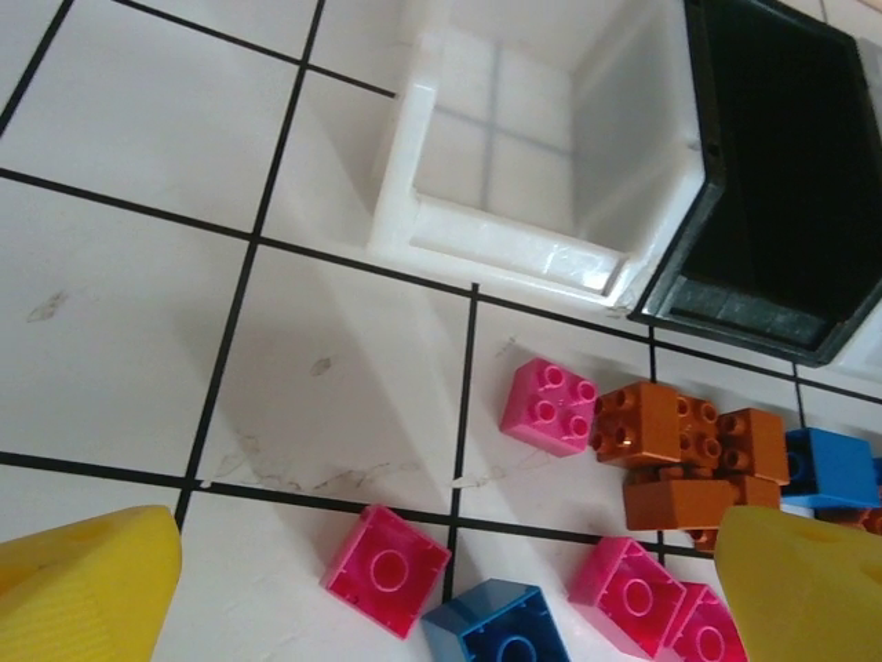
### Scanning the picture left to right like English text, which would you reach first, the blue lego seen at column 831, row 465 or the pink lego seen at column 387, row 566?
The pink lego

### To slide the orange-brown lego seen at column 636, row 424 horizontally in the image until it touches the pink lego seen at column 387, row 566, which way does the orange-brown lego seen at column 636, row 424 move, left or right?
Left

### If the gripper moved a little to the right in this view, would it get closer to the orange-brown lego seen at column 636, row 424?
Yes

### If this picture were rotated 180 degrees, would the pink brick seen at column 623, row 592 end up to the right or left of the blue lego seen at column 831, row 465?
Right

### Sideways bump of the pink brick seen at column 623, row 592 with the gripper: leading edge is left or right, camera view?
Right

